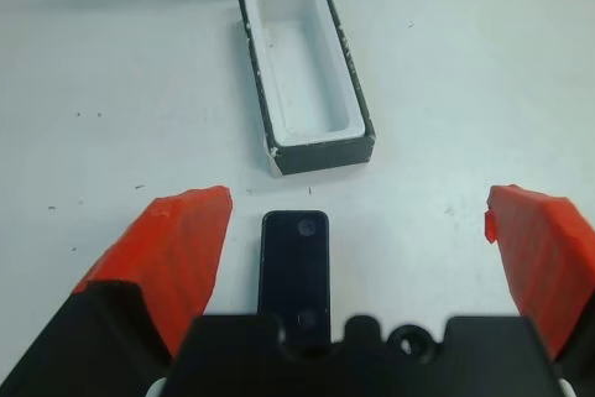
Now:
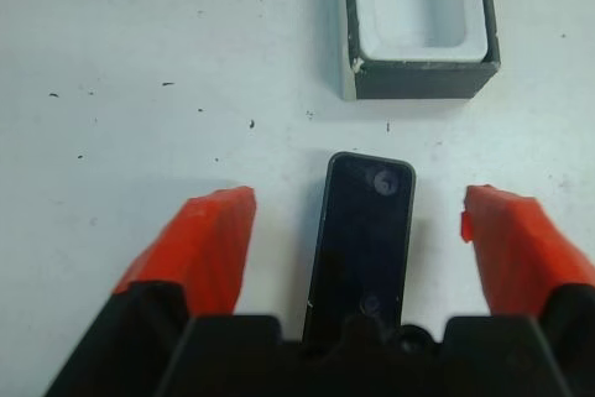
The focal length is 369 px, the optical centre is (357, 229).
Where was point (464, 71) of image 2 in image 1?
[351, 144]
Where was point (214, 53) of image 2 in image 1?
[173, 160]
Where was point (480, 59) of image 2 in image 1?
[361, 135]
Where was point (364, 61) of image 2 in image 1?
[278, 148]
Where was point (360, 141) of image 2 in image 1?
[289, 204]
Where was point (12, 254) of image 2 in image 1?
[21, 327]
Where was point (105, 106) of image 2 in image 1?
[93, 208]
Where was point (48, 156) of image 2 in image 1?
[49, 249]
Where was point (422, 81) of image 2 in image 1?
[325, 155]
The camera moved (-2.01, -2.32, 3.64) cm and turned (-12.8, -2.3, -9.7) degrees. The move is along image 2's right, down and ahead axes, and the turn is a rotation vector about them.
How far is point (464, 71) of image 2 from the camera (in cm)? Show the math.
Match in image 1: (351, 144)
Lens distortion: small
With the camera's turn undone = (351, 144) rotated by (12.8, 2.3, 9.7) degrees = (389, 53)
Parallax in x = 389 - 464 = -75 px
Pixels from centre = 389 - 357 = 32 px
Depth = (focal length * move right - pixels from centre * move ahead) / parallax = (369 * (-2.01) - 32 * 3.64) / (-75) = (-741.69 - 116.48) / (-75) = -858.17 / (-75) = 11.4 cm
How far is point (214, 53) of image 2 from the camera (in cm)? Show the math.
Match in image 1: (173, 160)
Lens distortion: small
With the camera's turn undone = (173, 160) rotated by (12.8, 2.3, 9.7) degrees = (200, 40)
Parallax in x = 200 - 214 = -14 px
Pixels from centre = 200 - 357 = -157 px
Depth = (focal length * move right - pixels from centre * move ahead) / parallax = (369 * (-2.01) - (-157) * 3.64) / (-14) = (-741.69 - (-571.48)) / (-14) = -170.21 / (-14) = 12.2 cm
